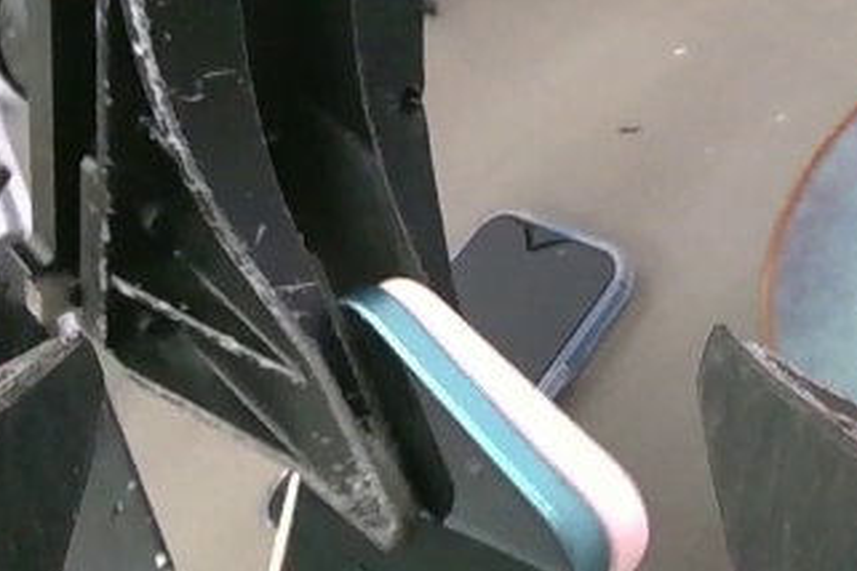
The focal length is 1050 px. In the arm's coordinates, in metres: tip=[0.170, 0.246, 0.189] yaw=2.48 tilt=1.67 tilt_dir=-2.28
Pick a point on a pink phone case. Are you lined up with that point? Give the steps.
Pink phone case: pixel (553, 436)
Spot straight below the gripper: (525, 504)
Error right in the image ≈ 0.006 m
Error up in the image ≈ 0.012 m
Image right, in the arm's axes = (cos(yaw), sin(yaw)) = (cos(2.48), sin(2.48)) = (-0.789, 0.614)
Image up, in the arm's axes = (-sin(yaw), cos(yaw)) = (-0.614, -0.789)
Move = error right × image right + error up × image up = 0.006 × (-0.789, 0.614) + 0.012 × (-0.614, -0.789) = (-0.012, -0.006) m
Goal = tip + move = (0.170, 0.246) + (-0.012, -0.006) = (0.158, 0.240) m
Distance to move = √((-0.012)² + (-0.006)²) = 0.013 m
Lined up (within 0.02 m)? 0.013 < 0.02, so yes
